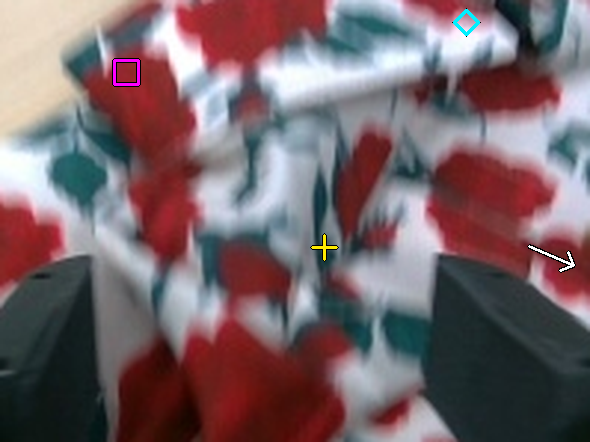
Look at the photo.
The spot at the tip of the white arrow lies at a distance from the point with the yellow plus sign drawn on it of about 6 cm.
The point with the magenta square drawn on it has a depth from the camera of 16 cm.
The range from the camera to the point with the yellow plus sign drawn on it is 16 cm.
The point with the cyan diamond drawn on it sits 18 cm from the camera.
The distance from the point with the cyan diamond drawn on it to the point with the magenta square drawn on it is 9 cm.
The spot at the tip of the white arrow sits 17 cm from the camera.
